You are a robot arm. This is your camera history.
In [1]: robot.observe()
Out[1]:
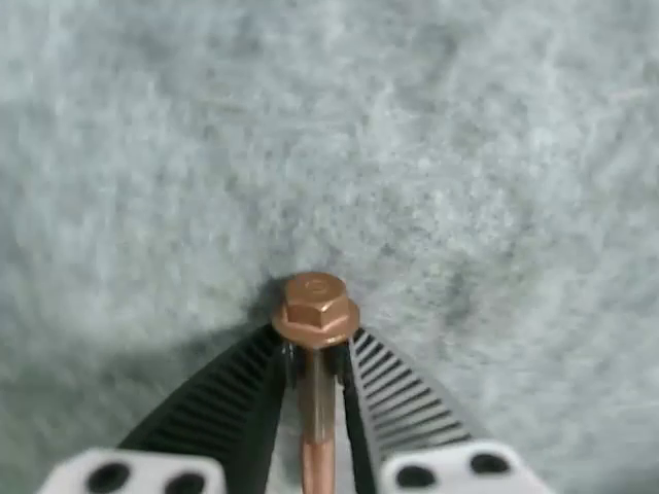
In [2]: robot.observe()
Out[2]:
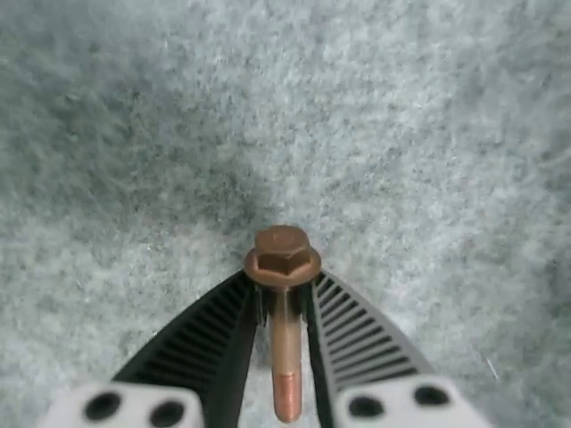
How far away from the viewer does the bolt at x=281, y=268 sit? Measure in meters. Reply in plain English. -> 0.111 meters or so.
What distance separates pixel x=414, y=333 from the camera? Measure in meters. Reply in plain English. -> Around 0.147 meters.
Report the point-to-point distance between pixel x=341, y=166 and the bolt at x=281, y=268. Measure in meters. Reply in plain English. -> Straight line: 0.047 meters.
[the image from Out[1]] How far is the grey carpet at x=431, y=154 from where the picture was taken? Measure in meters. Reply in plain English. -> About 0.103 meters.
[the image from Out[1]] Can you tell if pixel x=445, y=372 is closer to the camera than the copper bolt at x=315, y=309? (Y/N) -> N
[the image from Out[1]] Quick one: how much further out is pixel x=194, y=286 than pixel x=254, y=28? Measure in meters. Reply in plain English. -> It's 0.024 meters deeper.
